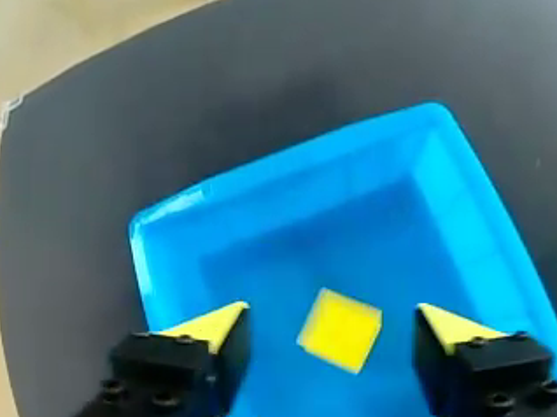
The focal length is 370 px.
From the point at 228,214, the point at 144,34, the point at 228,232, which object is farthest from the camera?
the point at 144,34

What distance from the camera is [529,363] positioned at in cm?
6.6

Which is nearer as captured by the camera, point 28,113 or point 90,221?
point 90,221

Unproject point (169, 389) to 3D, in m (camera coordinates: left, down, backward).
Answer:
(0.027, 0.043, -0.077)

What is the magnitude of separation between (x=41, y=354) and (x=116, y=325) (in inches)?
3.52

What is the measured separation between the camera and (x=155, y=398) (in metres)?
0.07

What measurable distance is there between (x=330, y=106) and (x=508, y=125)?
135mm

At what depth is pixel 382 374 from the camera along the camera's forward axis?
195 mm

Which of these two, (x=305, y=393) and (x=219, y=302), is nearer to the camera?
(x=305, y=393)

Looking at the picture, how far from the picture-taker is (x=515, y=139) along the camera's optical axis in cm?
22.2

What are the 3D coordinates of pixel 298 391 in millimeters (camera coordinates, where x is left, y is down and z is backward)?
(-9, 109, -200)

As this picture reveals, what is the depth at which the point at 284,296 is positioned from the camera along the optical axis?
219 millimetres

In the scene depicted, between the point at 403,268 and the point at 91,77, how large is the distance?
12.85 inches

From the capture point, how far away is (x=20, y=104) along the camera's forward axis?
1.092 feet

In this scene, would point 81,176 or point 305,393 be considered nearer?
point 305,393

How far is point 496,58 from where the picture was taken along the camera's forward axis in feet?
0.80

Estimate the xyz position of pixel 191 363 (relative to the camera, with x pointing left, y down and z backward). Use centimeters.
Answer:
(2.2, 3.8, -8.3)

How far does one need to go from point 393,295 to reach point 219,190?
0.12m

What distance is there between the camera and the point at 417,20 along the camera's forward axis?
0.27 meters

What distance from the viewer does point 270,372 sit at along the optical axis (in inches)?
8.09

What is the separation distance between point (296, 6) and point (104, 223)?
0.809ft

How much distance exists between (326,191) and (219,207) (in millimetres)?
61

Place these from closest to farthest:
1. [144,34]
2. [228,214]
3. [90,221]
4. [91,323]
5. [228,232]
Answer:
1. [228,214]
2. [228,232]
3. [91,323]
4. [90,221]
5. [144,34]
